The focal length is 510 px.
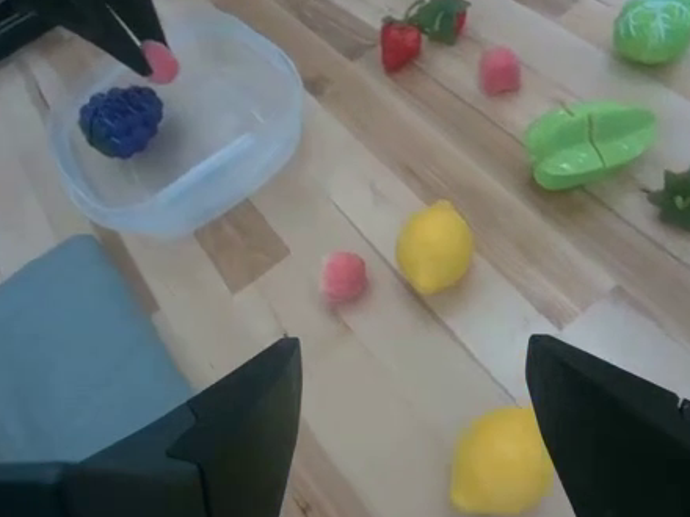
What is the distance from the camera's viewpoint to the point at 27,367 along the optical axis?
319 millimetres

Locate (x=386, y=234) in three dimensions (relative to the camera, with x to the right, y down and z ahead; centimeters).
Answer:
(2.7, -1.5, 32.5)

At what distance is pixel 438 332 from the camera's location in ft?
0.94

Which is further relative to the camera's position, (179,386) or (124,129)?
(124,129)

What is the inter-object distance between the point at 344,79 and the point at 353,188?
107 mm

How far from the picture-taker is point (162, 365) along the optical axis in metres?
0.30

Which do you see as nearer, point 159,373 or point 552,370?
point 552,370

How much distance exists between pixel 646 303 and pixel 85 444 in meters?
0.32

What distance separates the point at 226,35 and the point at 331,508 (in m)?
0.33

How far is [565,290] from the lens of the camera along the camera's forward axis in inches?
11.04

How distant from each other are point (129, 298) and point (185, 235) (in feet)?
0.19

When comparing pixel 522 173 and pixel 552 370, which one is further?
pixel 522 173

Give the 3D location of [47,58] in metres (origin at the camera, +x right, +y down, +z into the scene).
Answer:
(-0.289, -0.195, 0.511)

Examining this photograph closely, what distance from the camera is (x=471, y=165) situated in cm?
33.6

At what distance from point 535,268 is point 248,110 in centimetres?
24.7

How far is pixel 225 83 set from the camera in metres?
0.42

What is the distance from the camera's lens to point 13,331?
332 millimetres

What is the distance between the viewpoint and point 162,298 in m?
0.34

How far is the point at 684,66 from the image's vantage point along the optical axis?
333 mm

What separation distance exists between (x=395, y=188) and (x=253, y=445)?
281 millimetres

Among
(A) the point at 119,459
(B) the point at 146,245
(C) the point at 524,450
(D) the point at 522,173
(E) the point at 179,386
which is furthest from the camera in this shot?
(B) the point at 146,245

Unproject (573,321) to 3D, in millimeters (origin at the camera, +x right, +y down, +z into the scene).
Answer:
(124, 34, 271)

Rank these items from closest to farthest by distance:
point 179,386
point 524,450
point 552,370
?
point 552,370 → point 524,450 → point 179,386
